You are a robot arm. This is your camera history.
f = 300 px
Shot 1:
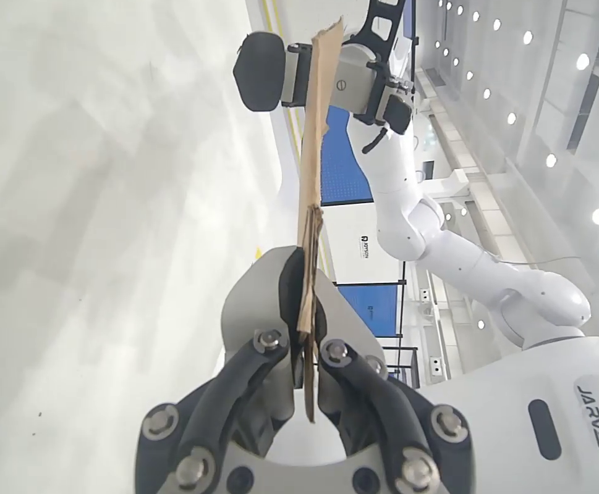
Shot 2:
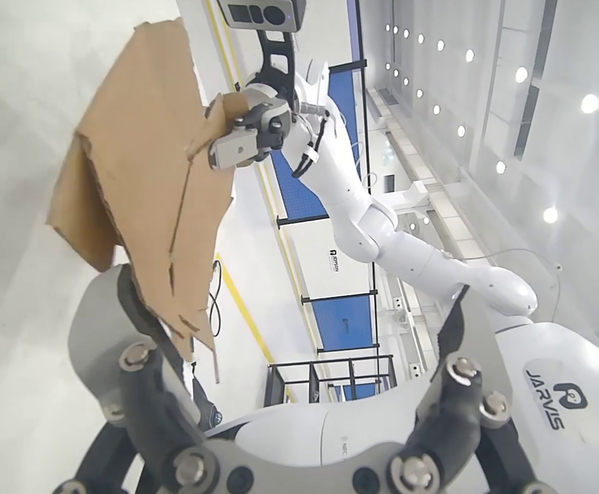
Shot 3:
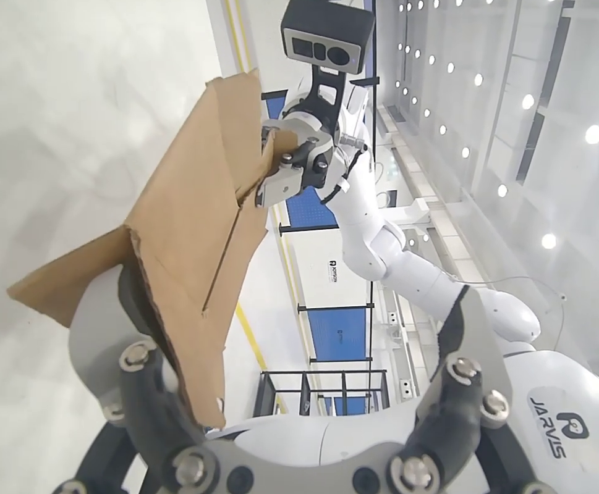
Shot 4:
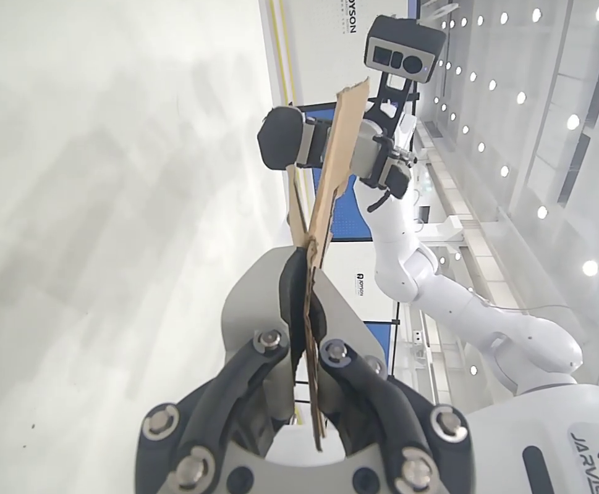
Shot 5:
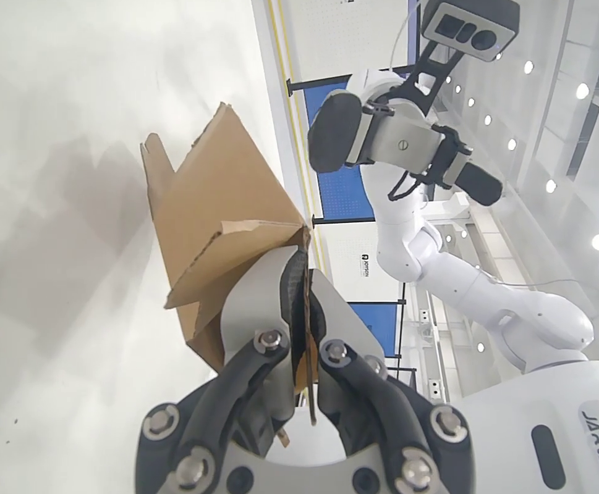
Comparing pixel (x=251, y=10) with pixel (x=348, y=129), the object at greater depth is pixel (x=251, y=10).
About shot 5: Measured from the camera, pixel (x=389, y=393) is 7.0 centimeters away.
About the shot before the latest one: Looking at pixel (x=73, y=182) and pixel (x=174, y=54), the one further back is pixel (x=174, y=54).
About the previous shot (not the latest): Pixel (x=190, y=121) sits 33.4 centimeters from the camera.
